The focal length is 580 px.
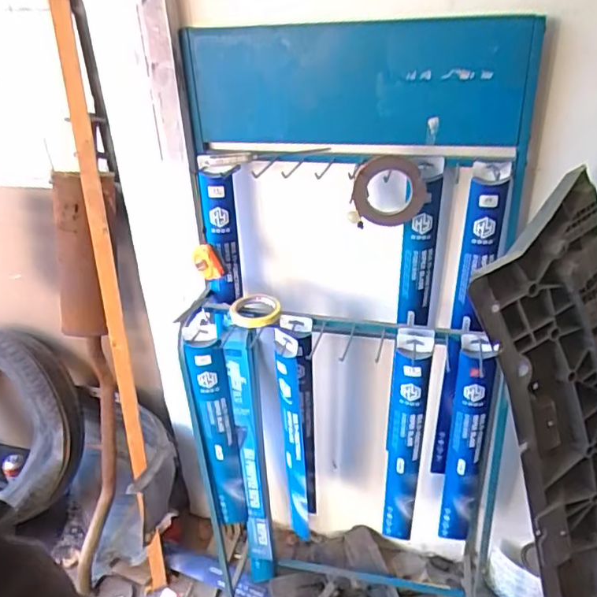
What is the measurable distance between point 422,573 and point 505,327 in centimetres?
95.6

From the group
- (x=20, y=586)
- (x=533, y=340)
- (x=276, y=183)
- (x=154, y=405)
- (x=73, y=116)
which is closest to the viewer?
(x=20, y=586)

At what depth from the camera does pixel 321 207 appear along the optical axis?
1049 mm

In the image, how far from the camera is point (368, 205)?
1.025 m

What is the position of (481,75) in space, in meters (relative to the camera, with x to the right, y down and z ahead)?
(0.295, -0.360, 0.944)

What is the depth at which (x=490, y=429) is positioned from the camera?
1094 mm

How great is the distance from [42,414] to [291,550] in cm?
78.7

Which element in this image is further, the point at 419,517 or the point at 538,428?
the point at 419,517

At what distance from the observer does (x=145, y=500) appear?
4.213ft

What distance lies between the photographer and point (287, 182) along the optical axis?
1.011 m

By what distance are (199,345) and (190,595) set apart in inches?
32.95

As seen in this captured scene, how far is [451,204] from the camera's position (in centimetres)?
102.9

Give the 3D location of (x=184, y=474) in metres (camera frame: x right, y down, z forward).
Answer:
(-0.337, 0.521, 1.695)

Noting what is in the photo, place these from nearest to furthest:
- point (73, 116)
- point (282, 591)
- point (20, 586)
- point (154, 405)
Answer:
point (20, 586) < point (73, 116) < point (282, 591) < point (154, 405)

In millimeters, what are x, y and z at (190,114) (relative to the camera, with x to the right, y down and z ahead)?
(-194, -329, 1034)

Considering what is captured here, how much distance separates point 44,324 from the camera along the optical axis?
1601 mm

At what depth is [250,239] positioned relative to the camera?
3.851ft

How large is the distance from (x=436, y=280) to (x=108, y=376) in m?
0.916

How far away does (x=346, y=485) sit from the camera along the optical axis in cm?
151.3

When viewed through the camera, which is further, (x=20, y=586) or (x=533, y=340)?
(x=533, y=340)

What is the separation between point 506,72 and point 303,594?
1.284 m

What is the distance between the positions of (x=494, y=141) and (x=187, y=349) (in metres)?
0.657

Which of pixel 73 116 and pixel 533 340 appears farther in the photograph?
pixel 73 116
